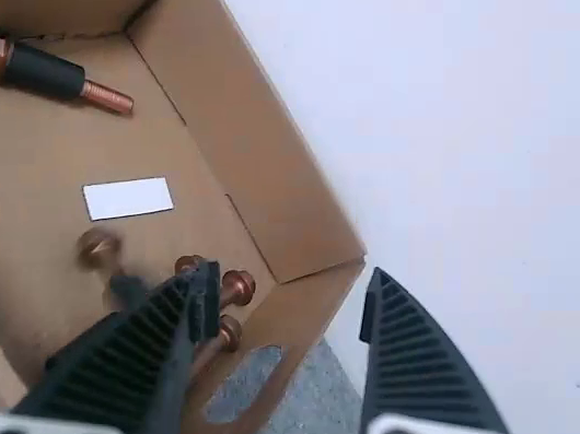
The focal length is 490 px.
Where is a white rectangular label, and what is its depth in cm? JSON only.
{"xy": [127, 200], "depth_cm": 25.0}
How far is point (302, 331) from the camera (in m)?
0.239
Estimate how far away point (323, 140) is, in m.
0.289
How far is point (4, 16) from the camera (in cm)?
20.5
